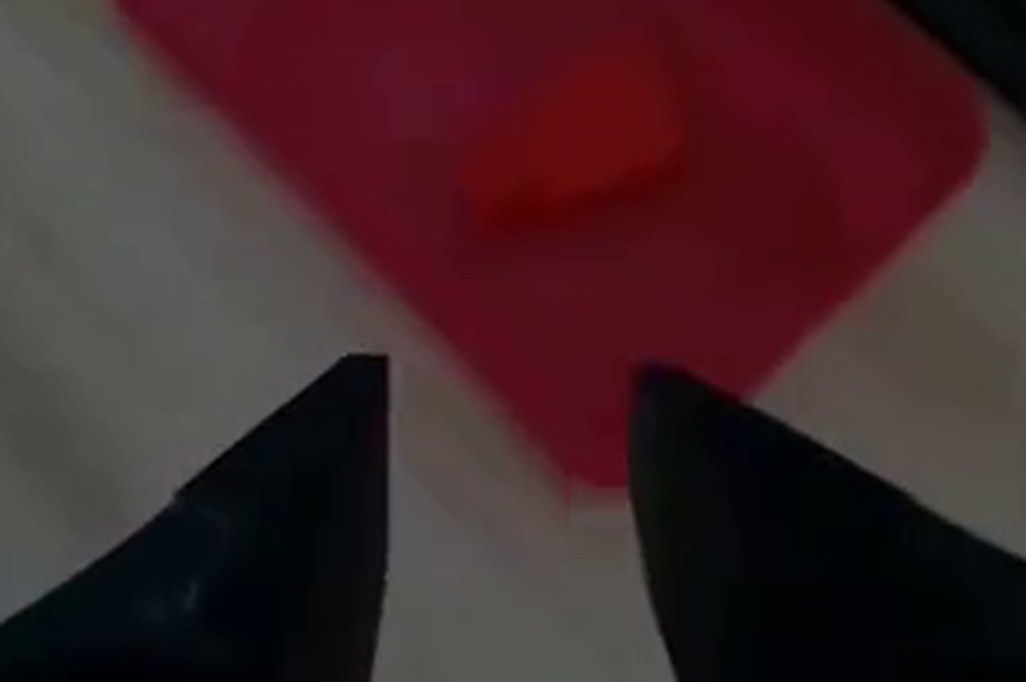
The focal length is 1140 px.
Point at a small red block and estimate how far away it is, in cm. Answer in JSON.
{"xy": [586, 145], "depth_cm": 28.7}
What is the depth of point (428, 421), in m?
0.32
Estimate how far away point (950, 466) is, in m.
0.29
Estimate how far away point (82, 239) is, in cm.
33.8
